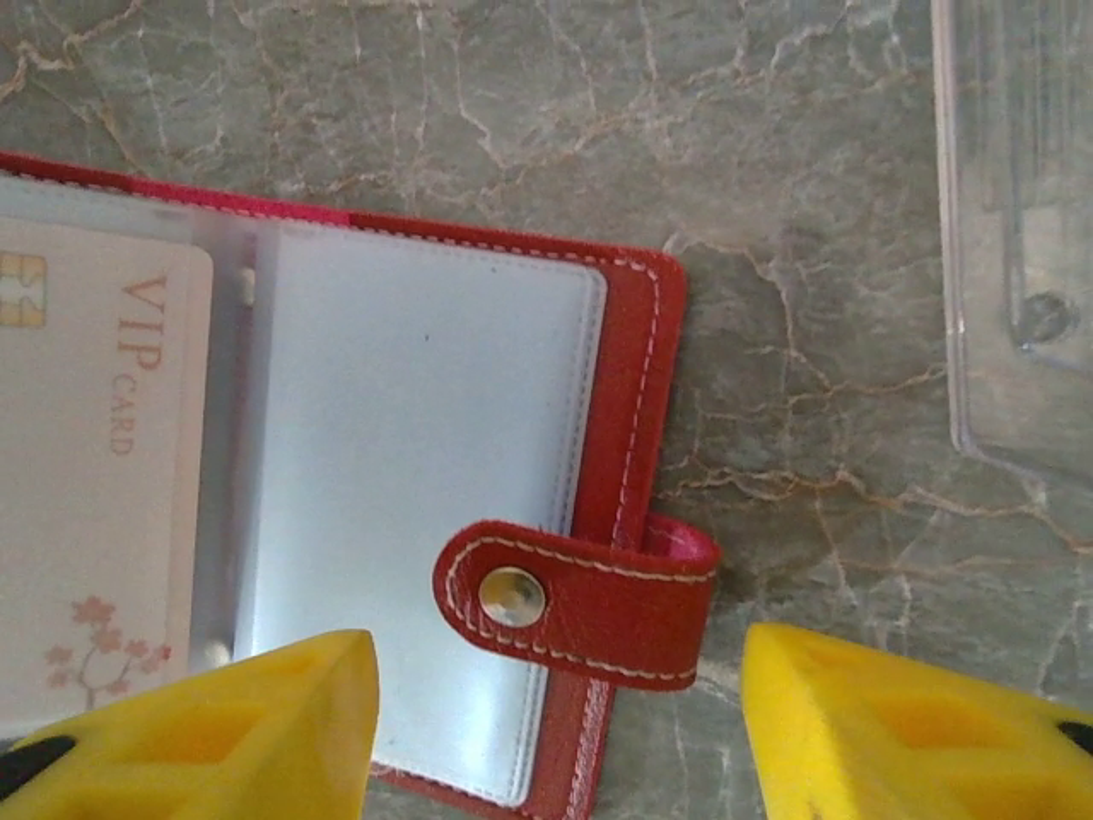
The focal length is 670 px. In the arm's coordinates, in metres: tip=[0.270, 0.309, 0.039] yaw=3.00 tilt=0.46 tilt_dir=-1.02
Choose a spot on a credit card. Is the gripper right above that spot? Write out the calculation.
Credit card: pixel (94, 497)
Going straight down, the gripper lands at: (562, 646)
Gap right in the picture ≈ -0.080 m
Gap up in the picture ≈ 0.018 m
Picture right, in the arm's axes = (cos(yaw), sin(yaw)) = (cos(3.00), sin(3.00)) = (-0.990, 0.141)
Picture up, in the arm's axes = (-sin(yaw), cos(yaw)) = (-0.141, -0.990)
Move = gap right × picture right + gap up × picture up = -0.080 × (-0.990, 0.141) + 0.018 × (-0.141, -0.990) = (0.077, -0.029) m
Target = tip + move = (0.270, 0.309) + (0.077, -0.029) = (0.347, 0.280) m
Length of the move = √(0.077² + (-0.029)²) = 0.082 m
Lined up (within 0.02 m)? 0.082 ≥ 0.02, so no
